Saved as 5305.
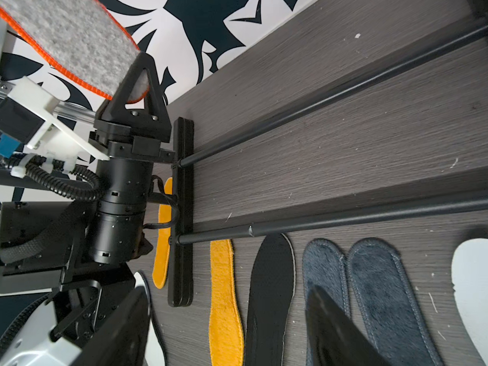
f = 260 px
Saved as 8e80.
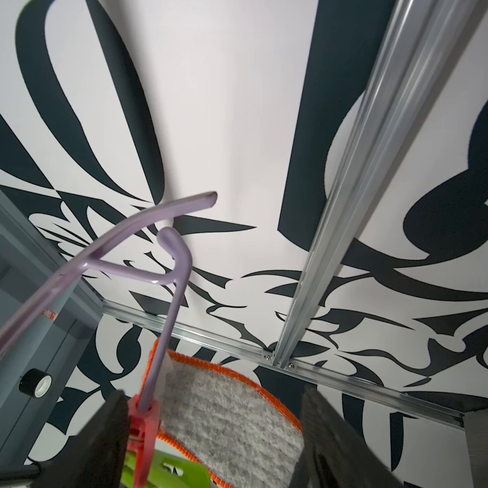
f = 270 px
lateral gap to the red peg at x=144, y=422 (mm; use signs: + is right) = -23
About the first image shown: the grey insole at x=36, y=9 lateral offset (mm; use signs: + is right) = -167
